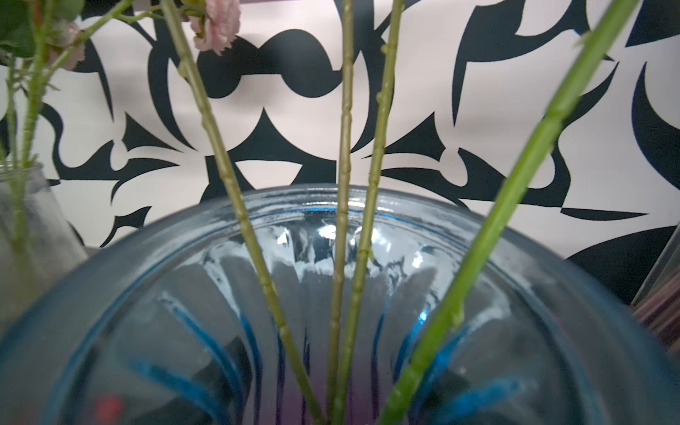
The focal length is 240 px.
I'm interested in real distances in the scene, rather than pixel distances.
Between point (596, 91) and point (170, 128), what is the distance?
0.611m

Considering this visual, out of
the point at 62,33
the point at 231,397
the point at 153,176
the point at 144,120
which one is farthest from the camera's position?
the point at 153,176

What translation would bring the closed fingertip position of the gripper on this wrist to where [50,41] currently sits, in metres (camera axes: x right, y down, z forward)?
(-0.233, -0.189, 0.108)

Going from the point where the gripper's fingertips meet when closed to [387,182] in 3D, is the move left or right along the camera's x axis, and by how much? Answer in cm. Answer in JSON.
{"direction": "right", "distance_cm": 10.0}

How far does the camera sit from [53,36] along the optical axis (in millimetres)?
201

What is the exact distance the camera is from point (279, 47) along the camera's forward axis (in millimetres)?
337

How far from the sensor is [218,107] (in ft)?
1.255

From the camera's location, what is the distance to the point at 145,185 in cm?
45.6

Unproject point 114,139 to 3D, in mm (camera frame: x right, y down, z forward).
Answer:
(-382, -128, 432)

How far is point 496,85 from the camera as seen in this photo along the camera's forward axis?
0.310 metres

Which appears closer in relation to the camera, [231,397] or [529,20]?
[231,397]

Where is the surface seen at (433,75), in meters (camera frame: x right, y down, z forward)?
(0.145, -0.175, 0.319)

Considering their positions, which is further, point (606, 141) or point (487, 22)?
point (606, 141)

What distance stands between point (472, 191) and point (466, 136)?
7.8 cm

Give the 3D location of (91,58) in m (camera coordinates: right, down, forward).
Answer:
(-0.377, -0.238, 0.384)

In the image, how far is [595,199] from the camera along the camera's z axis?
335mm

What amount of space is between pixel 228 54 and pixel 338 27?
165 mm

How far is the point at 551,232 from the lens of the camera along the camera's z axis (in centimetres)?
36.0

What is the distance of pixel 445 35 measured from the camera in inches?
11.85

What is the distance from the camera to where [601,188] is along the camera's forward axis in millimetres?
329

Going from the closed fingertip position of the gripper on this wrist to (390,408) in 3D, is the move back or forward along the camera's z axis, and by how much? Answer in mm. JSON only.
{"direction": "back", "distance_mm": 28}

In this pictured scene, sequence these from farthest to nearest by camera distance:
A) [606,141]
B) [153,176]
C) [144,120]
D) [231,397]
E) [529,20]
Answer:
[153,176] → [144,120] → [606,141] → [529,20] → [231,397]

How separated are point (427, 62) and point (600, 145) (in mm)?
249

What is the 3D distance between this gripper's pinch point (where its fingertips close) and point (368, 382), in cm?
4.8

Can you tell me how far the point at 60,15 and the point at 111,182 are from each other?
34.6 cm

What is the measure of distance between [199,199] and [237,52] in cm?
24.3

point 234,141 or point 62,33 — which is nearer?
point 62,33
